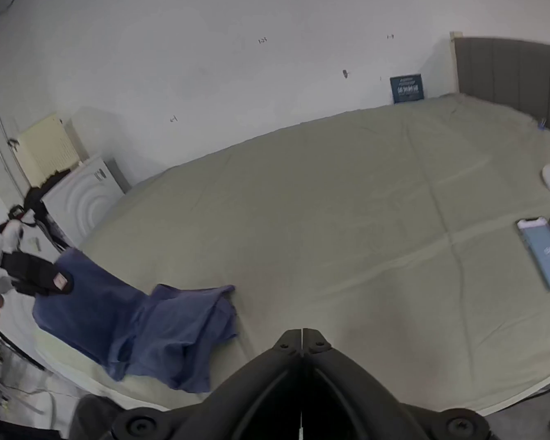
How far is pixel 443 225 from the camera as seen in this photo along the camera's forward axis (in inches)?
11.99

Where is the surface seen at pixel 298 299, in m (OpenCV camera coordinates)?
(0.031, 0.111, 0.311)

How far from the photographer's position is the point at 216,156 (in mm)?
1090

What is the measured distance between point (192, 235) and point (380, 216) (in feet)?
1.393

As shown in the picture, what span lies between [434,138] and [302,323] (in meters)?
0.588

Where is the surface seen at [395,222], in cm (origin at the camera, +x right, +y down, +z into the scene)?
(19.9, 0.2, 35.2)

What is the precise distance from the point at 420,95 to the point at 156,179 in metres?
1.511

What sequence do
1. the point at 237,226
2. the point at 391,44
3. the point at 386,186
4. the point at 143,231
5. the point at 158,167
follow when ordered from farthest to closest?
the point at 158,167 → the point at 391,44 → the point at 143,231 → the point at 237,226 → the point at 386,186

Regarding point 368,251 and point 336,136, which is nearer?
point 368,251

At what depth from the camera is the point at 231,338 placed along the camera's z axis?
0.960 ft

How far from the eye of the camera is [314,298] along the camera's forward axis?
0.303 meters

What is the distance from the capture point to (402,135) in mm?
587

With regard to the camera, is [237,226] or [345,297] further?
[237,226]

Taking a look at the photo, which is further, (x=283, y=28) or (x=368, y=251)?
(x=283, y=28)

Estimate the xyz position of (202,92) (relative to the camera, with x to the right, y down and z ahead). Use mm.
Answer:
(-408, -696, 1130)

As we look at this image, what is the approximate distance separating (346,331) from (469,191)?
347mm

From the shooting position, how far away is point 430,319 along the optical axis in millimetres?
214

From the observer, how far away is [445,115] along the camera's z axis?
610mm

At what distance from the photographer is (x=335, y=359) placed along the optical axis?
0.245ft

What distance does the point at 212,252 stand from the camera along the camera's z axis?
0.467 meters

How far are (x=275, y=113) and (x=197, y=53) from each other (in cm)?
54.9

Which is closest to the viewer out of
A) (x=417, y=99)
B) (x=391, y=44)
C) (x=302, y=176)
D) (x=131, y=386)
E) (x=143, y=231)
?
(x=131, y=386)

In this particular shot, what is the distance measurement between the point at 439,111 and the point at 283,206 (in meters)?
0.712
